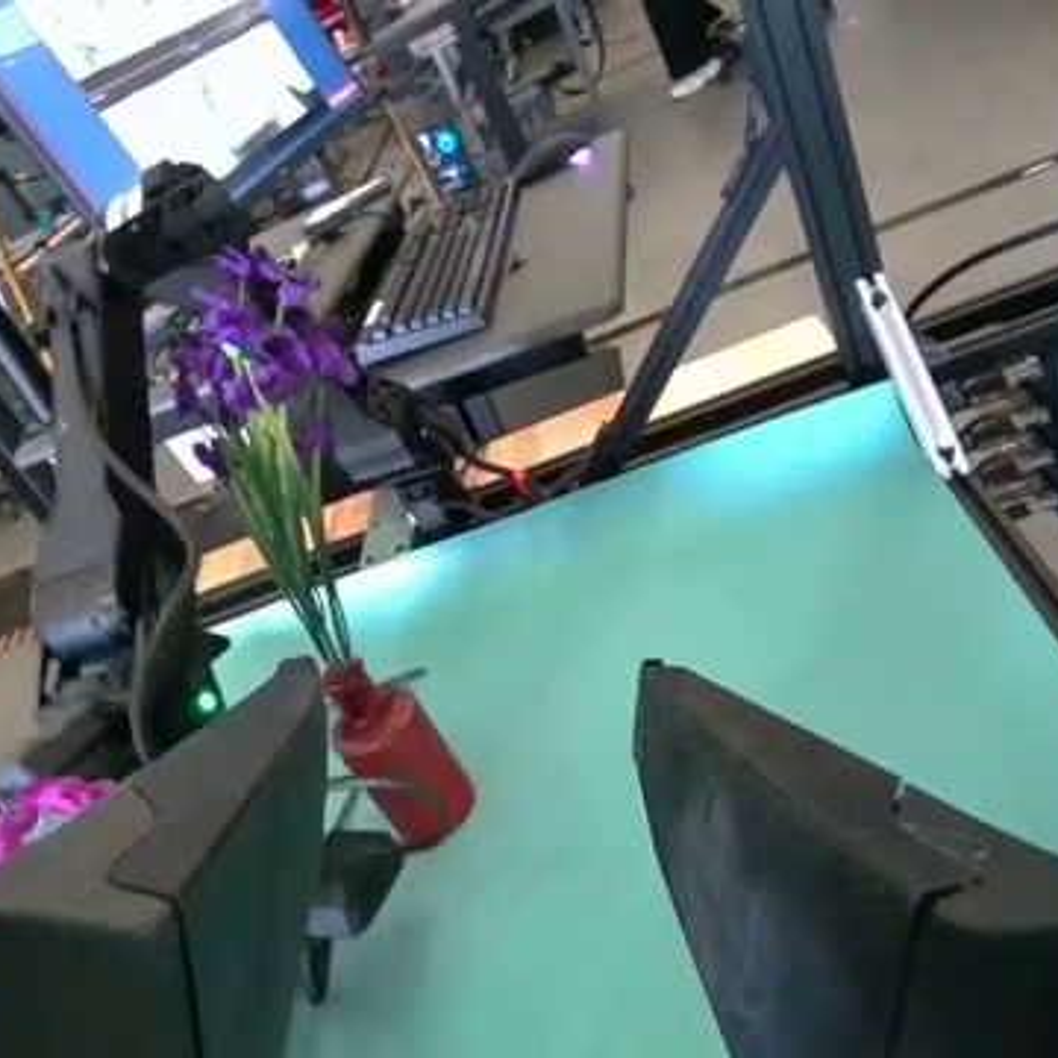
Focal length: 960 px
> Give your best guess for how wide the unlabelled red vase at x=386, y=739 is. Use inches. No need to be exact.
Just about 2 in.
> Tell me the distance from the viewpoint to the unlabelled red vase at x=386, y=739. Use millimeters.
Its depth is about 556 mm.
